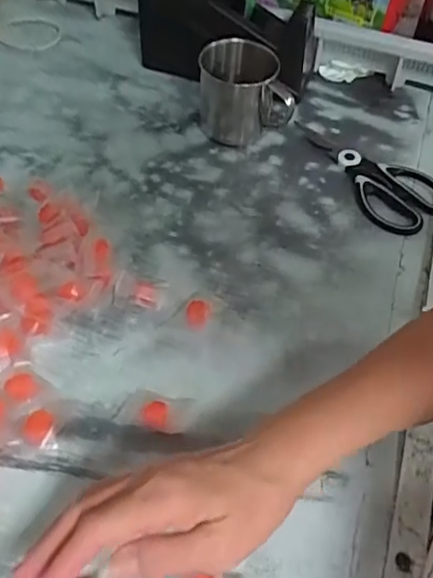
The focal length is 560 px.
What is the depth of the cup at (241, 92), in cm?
59.8
